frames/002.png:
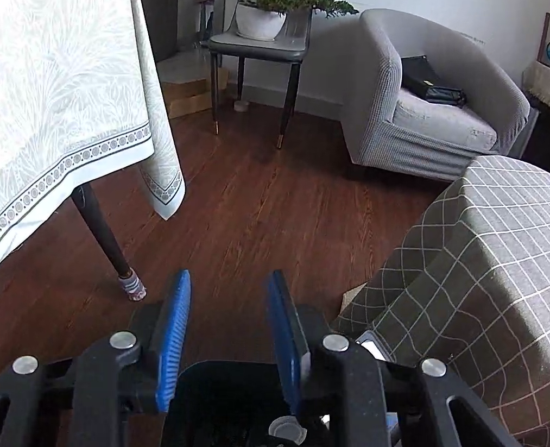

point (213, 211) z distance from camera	105.9 cm
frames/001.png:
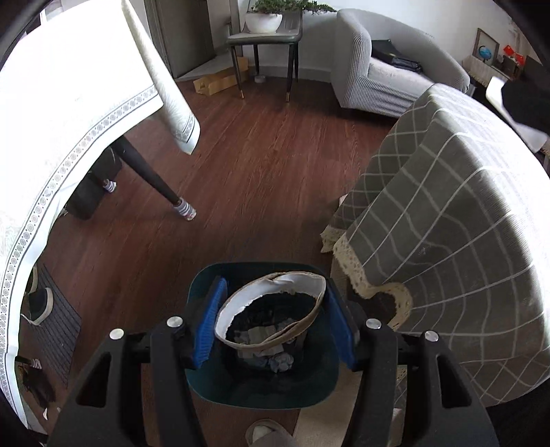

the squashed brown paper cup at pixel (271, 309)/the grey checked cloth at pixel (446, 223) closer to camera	The grey checked cloth
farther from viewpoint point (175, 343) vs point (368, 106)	Point (368, 106)
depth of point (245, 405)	21.2 cm
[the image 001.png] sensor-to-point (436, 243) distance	14.7 cm
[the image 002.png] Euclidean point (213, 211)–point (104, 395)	101.3 cm
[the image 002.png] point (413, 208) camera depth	122.3 cm
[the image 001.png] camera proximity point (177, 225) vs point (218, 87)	Point (177, 225)
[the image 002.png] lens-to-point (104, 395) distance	6.2 cm
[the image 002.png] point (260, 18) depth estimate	119.3 cm
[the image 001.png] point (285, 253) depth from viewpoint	63.2 cm
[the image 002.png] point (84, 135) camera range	35.2 cm
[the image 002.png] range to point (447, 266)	30.7 cm
